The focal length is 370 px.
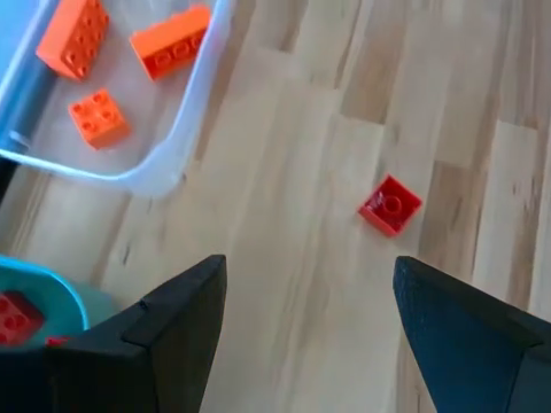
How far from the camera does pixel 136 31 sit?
0.32m

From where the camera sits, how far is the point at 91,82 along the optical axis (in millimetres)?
309

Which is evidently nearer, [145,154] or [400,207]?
[400,207]

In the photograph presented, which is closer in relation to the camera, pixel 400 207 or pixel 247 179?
pixel 400 207

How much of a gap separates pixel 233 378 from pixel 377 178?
18.1 cm

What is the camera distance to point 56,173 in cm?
29.5

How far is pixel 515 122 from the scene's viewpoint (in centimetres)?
30.0

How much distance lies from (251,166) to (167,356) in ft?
0.78

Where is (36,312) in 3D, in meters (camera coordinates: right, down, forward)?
(-0.169, 0.075, 0.264)

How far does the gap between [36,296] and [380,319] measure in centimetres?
25.0

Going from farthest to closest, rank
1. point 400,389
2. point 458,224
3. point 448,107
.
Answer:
point 448,107 → point 458,224 → point 400,389

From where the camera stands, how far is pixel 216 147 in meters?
0.30

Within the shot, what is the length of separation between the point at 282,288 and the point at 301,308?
19mm

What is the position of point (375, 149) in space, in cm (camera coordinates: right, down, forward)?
(8.0, -4.5, 29.6)

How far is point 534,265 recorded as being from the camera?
27.3cm

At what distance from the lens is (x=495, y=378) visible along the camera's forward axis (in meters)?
0.06

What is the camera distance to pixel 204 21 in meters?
0.28
